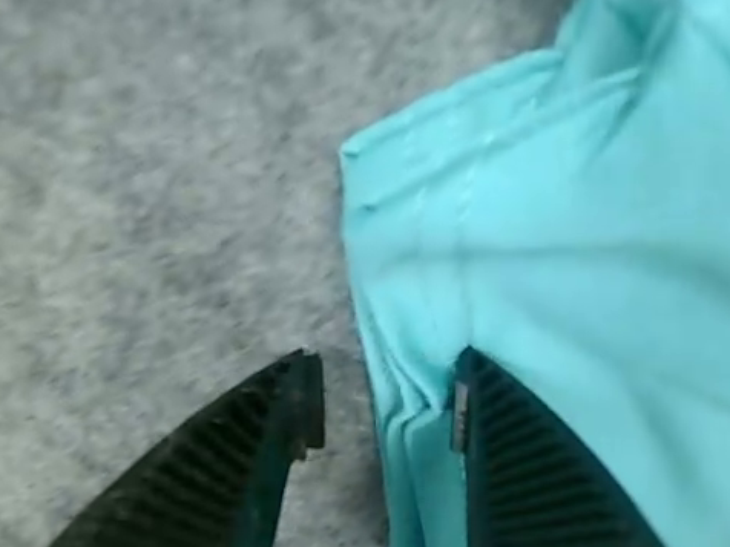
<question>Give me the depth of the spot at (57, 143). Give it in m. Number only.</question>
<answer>0.109</answer>
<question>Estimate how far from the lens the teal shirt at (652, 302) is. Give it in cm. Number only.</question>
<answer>11.7</answer>
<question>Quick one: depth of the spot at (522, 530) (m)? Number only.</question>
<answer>0.087</answer>
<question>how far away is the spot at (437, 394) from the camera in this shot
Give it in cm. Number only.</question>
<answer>12.4</answer>
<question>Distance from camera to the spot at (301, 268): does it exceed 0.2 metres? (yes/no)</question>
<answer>no</answer>
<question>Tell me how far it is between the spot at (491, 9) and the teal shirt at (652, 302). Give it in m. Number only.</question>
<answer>0.055</answer>
